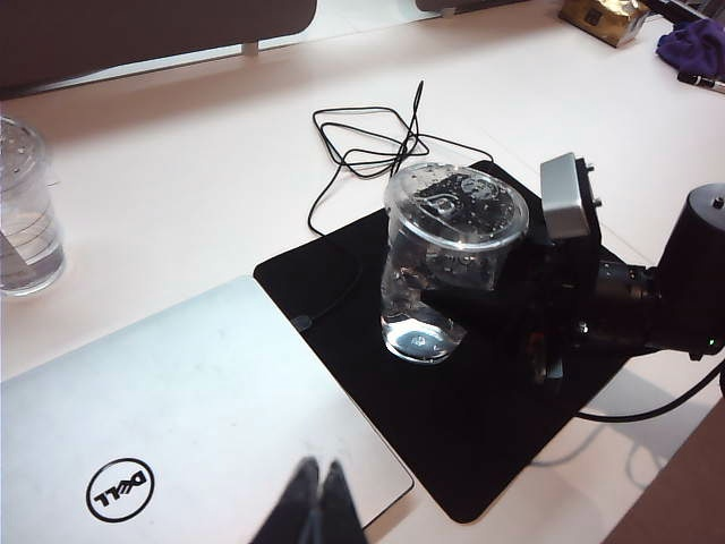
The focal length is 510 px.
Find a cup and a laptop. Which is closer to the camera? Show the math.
Cup: pixel (457, 220), depth ≈ 33.3 cm
Laptop: pixel (170, 430), depth ≈ 36.7 cm
Comparison: 33.3 < 36.7
Answer: cup
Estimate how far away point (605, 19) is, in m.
0.992
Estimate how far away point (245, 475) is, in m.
0.357
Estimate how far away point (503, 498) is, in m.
0.398
